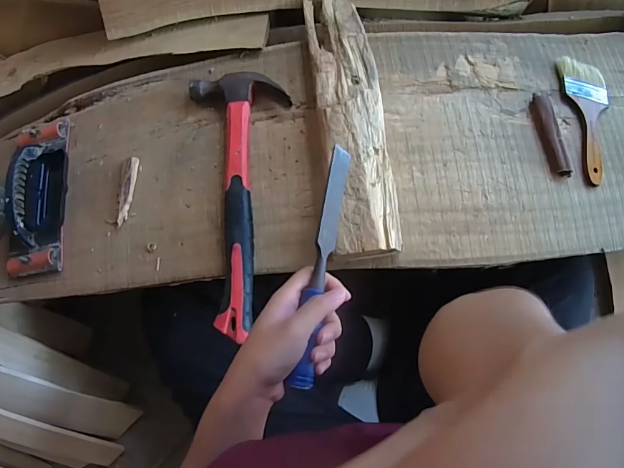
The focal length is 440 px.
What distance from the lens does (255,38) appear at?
0.558 meters

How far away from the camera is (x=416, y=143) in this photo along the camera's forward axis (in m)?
0.514

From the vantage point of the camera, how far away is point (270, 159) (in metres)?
0.527

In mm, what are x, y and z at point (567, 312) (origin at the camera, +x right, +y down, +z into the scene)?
(356, 98, 533)

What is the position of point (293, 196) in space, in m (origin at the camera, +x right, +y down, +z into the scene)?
(-0.022, -0.044, 0.514)

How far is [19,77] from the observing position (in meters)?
0.577

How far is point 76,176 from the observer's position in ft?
1.799

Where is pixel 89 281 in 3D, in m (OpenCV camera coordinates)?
(-0.288, 0.054, 0.517)

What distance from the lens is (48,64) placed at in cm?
57.5

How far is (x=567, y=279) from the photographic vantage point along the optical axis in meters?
0.533

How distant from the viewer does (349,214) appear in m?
0.457

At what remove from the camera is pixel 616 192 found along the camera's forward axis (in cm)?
48.1
